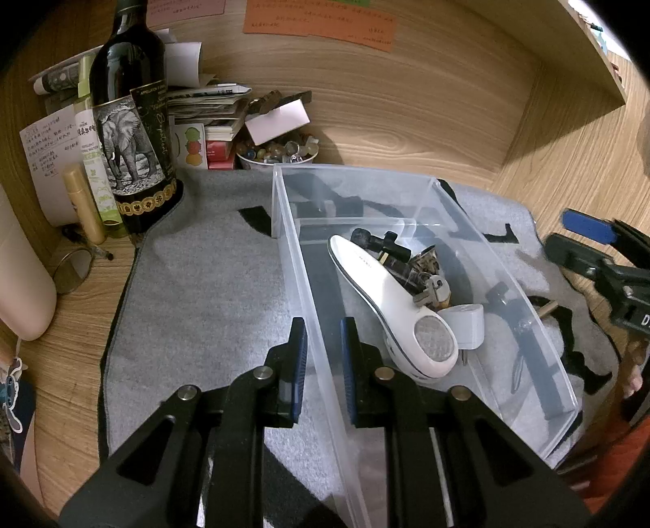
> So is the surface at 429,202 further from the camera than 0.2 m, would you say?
yes
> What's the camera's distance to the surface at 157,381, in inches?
5.1 in
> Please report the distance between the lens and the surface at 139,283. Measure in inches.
6.8 in
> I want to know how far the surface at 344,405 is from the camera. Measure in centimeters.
14.5 cm
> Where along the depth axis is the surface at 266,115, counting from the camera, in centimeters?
24.9 cm
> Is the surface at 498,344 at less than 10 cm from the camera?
no
